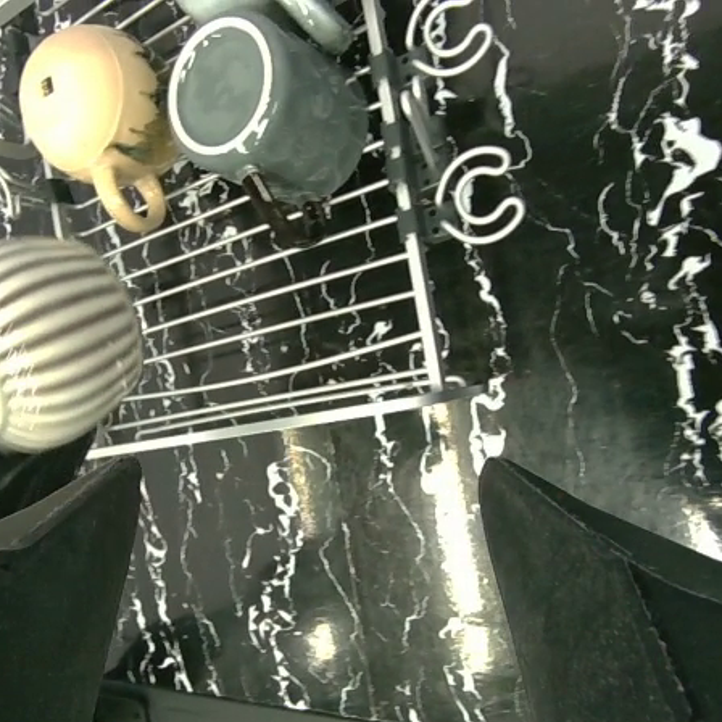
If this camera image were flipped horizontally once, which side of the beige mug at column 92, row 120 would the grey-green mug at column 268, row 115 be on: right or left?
left
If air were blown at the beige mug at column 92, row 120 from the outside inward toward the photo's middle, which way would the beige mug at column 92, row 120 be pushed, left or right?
right
